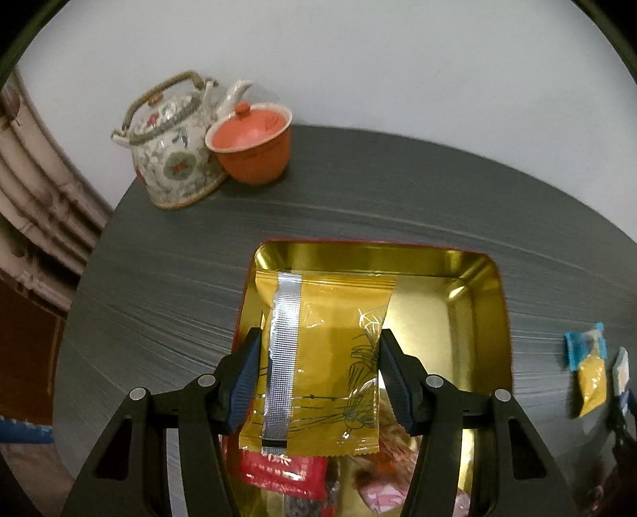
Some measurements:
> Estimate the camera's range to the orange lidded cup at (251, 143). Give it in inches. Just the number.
7.6
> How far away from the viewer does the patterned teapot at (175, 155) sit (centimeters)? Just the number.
20.0
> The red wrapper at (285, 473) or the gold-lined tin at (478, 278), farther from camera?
gold-lined tin
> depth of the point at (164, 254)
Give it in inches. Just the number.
9.0
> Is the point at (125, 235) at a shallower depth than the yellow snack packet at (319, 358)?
no
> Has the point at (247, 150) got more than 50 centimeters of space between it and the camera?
no
